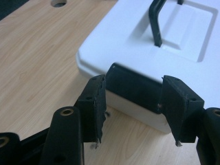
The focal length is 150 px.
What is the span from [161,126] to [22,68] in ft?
1.052

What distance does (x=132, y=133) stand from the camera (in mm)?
270

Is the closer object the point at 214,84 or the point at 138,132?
the point at 214,84

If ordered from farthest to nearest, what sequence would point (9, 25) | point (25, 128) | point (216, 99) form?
point (9, 25) > point (25, 128) > point (216, 99)

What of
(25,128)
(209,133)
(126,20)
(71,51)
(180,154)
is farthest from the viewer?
(71,51)

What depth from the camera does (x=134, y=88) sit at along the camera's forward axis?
0.150 meters

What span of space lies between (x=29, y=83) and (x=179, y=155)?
326mm

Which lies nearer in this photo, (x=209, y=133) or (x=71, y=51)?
(x=209, y=133)

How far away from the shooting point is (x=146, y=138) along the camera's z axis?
26.5cm

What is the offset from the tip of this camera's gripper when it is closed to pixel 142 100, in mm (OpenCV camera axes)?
(13, 11, 33)

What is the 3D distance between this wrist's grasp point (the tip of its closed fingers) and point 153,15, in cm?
9.4

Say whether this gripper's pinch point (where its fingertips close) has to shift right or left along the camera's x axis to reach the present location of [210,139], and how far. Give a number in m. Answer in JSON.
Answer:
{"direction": "right", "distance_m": 0.024}

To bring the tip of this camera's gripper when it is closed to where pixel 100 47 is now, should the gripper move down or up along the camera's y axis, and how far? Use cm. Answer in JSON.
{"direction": "up", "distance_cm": 4.9}

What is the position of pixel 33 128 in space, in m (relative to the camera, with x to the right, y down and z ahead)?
(-0.140, 0.086, 0.284)

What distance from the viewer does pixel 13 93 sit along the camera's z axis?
32.0 cm

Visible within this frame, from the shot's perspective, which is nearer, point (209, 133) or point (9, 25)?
point (209, 133)

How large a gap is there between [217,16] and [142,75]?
0.154m

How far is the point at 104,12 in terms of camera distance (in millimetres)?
437

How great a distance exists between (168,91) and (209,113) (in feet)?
0.096

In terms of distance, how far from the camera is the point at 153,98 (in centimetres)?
14.4

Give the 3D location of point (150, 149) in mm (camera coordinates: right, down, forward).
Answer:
(72, 118, 256)

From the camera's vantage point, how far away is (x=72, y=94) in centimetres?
31.2

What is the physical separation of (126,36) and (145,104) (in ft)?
0.302

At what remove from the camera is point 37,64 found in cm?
35.3

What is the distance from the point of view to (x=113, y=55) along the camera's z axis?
0.576ft

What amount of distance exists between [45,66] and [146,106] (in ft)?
0.925

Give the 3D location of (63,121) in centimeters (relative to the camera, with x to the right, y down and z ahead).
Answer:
(-2.0, 1.7, 6.6)
